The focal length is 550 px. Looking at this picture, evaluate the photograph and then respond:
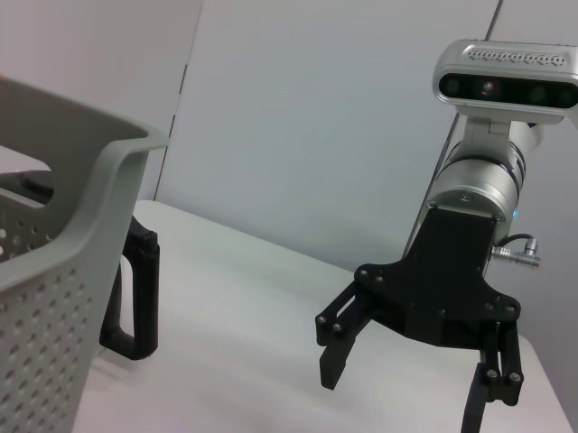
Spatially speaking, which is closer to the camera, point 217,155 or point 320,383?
point 320,383

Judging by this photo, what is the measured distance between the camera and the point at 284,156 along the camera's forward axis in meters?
0.77

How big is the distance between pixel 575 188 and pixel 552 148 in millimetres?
60

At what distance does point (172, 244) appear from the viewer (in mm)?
671

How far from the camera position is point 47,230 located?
0.30 metres

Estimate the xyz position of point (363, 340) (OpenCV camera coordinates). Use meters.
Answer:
(0.084, 0.125, 0.573)

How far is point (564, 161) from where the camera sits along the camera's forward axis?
70.5cm

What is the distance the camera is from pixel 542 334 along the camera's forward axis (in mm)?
752

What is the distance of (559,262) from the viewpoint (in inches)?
28.75

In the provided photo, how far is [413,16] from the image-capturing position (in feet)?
2.32

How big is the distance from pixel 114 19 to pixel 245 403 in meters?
0.43

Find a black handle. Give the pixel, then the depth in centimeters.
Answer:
(136, 289), 37.0 centimeters

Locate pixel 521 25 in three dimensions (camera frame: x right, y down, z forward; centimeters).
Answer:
(29.4, -24.0, 68.4)

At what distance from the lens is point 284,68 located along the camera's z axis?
29.49 inches

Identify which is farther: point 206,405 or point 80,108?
point 206,405

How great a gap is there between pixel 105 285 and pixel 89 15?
1.323 ft

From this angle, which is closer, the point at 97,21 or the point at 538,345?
the point at 97,21

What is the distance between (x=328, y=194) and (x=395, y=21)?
9.51 inches
